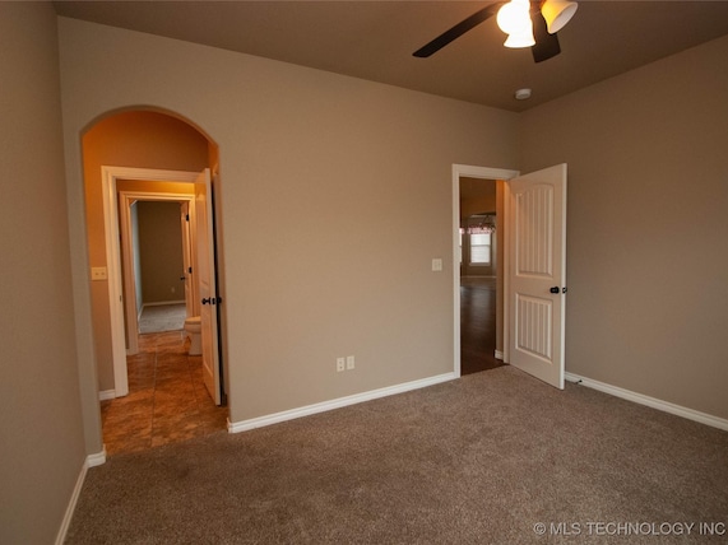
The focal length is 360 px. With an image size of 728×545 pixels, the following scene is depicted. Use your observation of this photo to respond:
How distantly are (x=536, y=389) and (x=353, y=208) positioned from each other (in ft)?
7.66

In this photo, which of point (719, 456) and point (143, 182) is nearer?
point (719, 456)

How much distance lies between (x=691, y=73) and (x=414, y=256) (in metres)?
2.41

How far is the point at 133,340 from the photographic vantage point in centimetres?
461

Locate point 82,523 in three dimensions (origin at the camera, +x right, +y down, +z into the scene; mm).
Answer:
(-1397, 1246, 1749)

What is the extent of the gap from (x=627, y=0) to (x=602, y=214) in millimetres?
1686

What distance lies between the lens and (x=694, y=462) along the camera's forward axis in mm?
2184

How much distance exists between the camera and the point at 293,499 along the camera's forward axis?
1.91 m

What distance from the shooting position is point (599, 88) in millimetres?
3150

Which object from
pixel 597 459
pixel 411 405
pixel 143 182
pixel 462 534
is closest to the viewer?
pixel 462 534

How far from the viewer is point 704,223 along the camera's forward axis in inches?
103

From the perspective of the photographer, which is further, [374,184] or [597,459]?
[374,184]

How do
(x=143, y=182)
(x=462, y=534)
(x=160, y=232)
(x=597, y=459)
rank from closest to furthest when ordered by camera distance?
(x=462, y=534)
(x=597, y=459)
(x=143, y=182)
(x=160, y=232)

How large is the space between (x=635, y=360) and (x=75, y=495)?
4.03 metres

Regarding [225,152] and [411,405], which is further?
[411,405]

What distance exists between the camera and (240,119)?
2.54 meters

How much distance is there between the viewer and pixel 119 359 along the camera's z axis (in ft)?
10.8

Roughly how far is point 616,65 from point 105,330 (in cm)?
485

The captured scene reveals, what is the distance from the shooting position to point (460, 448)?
2365 mm

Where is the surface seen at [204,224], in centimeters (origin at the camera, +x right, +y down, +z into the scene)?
(-136, -41, 301)

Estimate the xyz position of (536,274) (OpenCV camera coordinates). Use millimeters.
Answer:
(1674, 18, 3510)

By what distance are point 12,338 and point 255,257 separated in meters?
1.49

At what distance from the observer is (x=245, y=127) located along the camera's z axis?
8.40 feet
